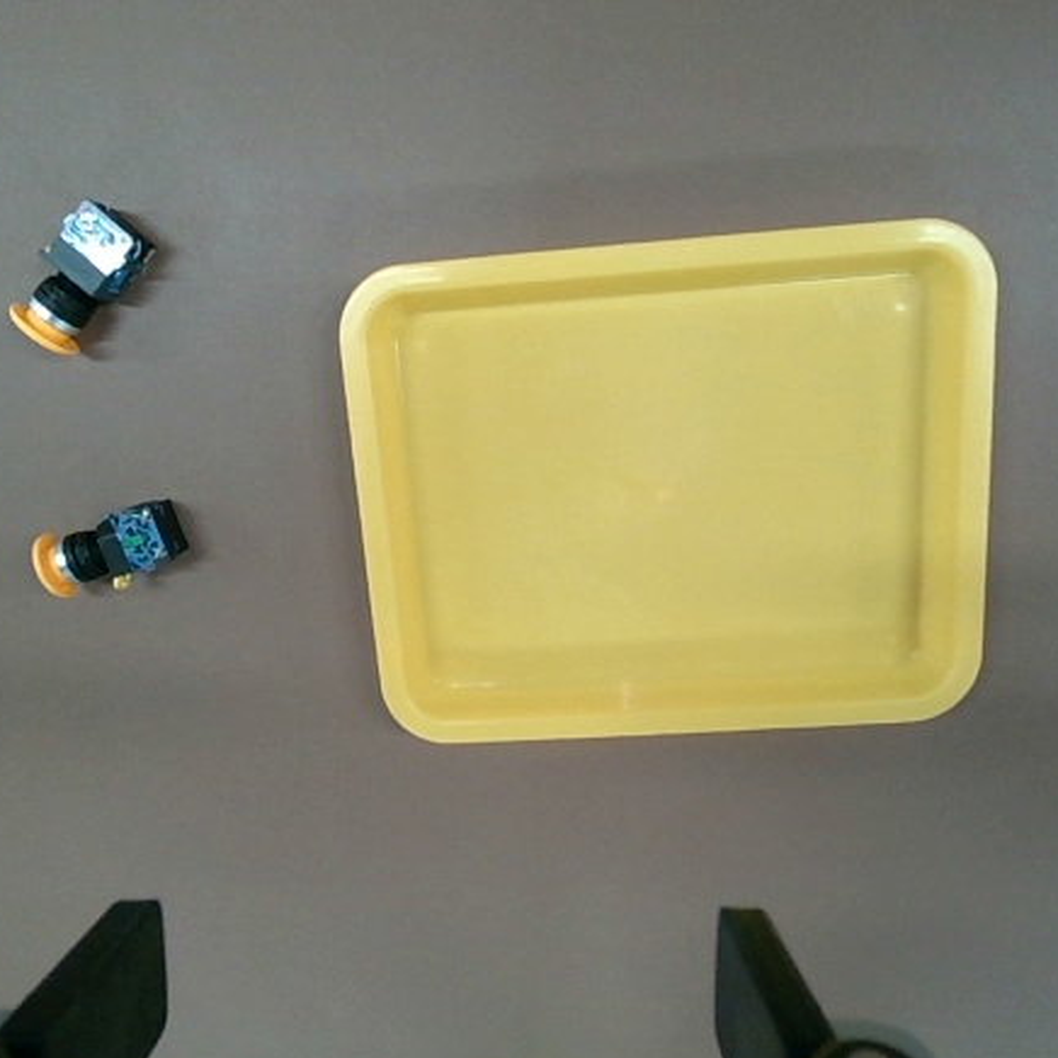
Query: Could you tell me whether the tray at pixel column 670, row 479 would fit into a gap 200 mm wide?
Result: no
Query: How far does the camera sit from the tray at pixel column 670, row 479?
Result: The depth is 52.5 cm.
